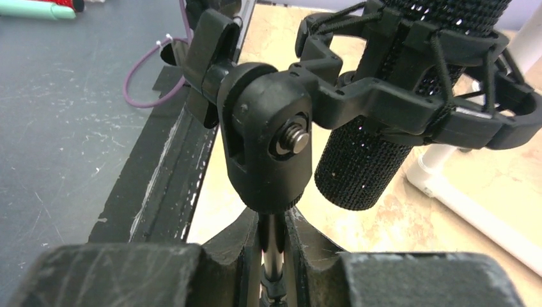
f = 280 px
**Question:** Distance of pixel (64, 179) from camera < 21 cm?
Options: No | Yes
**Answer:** No

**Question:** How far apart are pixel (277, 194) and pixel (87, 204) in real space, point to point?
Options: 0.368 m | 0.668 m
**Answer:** 0.368 m

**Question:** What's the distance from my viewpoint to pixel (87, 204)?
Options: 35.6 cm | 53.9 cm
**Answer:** 35.6 cm

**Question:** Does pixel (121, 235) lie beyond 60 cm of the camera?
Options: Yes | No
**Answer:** No

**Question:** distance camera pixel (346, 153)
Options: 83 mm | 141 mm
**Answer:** 141 mm

